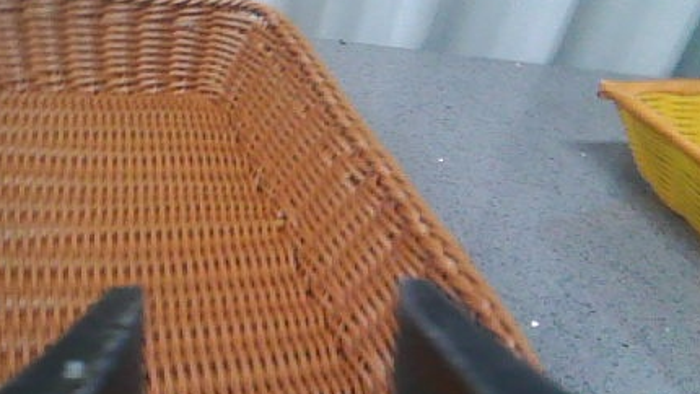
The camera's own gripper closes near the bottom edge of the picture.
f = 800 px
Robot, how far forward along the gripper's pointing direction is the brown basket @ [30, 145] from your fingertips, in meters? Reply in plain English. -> Depth-wise, along the approach, the brown basket @ [30, 145] lies in front of the fingers by 0.288 meters.
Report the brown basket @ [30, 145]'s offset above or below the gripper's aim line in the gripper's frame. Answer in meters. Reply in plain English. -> The up/down move of the end effector in its own frame that lines it up with the brown basket @ [30, 145] is 0.070 meters down.
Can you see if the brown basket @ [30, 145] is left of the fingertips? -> yes
